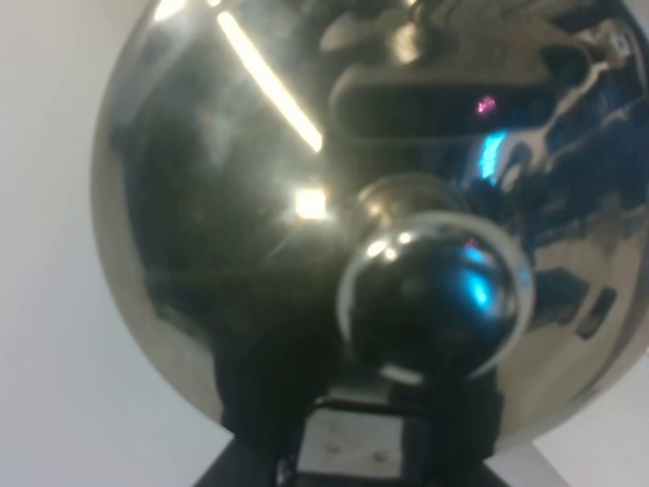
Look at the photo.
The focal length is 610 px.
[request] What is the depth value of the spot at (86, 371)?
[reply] Depth: 12.4 inches.
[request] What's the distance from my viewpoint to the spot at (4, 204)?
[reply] It's about 12.0 inches away.
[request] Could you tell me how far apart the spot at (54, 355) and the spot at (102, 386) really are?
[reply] The distance is about 1.1 inches.
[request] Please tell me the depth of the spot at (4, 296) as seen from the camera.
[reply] About 12.1 inches from the camera.
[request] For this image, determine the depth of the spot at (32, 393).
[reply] The depth is 12.3 inches.
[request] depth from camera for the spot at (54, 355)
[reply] Depth: 12.3 inches.
